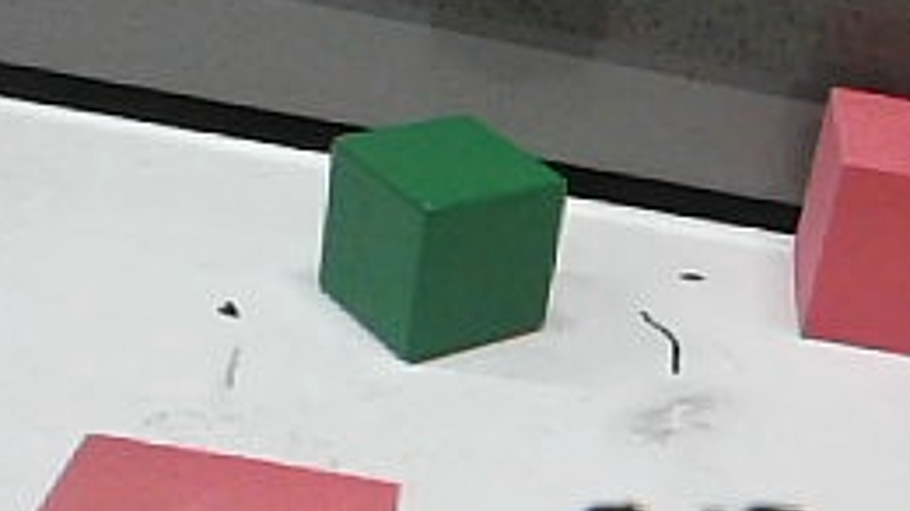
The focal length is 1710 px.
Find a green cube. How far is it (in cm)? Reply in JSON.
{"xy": [442, 229], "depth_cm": 45.6}
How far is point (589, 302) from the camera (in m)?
0.520
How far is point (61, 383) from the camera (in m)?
0.433
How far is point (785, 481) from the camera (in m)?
0.456
